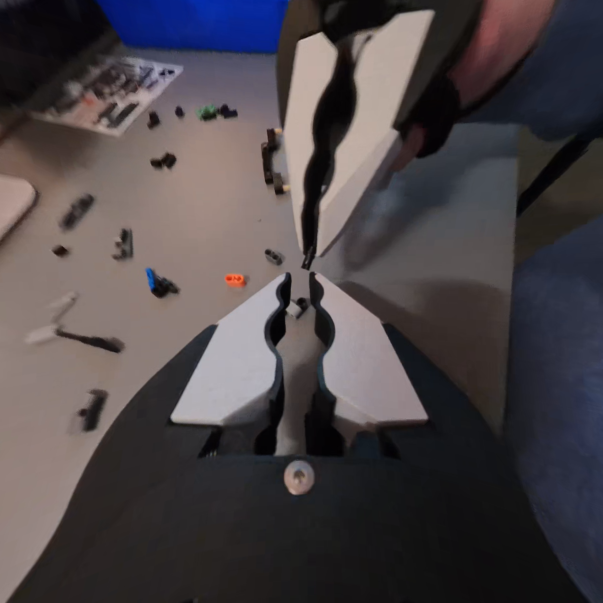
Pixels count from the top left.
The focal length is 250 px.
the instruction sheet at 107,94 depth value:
13.6 inches.
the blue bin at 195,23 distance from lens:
13.4 inches.
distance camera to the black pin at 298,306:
7.4 inches.
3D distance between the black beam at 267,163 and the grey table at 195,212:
3.3 inches.
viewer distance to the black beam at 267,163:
9.9 inches.
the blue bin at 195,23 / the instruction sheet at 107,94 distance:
6.0 inches.
